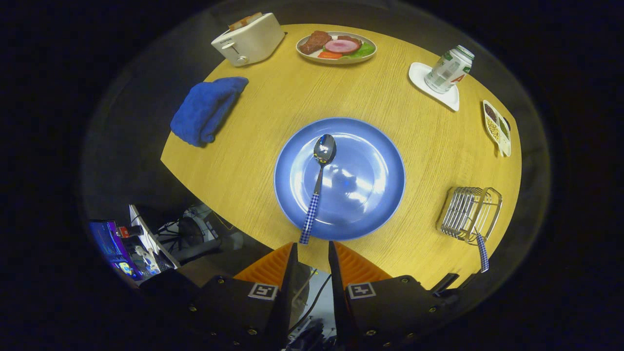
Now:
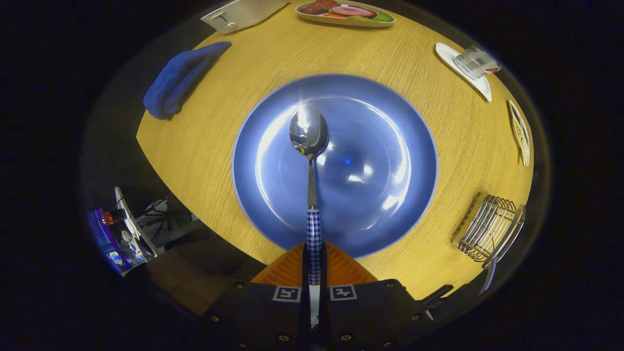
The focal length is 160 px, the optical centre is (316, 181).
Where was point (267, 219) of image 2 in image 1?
[297, 216]
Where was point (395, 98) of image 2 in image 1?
[372, 131]
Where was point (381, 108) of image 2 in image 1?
[365, 137]
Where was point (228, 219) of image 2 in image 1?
[264, 223]
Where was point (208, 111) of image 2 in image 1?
[242, 143]
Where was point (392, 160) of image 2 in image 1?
[375, 172]
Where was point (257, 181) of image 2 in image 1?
[288, 192]
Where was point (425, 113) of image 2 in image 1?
[397, 136]
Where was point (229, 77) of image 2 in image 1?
[255, 116]
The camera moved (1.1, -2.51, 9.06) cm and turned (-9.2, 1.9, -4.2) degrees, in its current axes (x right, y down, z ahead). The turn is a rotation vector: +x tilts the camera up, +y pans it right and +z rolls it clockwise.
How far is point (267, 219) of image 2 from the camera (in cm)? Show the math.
Same point in image 1: (297, 216)
Lens distortion: too large to triangulate
Depth by eye ~ 16.0 cm
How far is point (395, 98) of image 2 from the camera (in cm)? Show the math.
Same point in image 1: (372, 131)
Lens distortion: too large to triangulate
Depth by eye ~ 12.3 cm
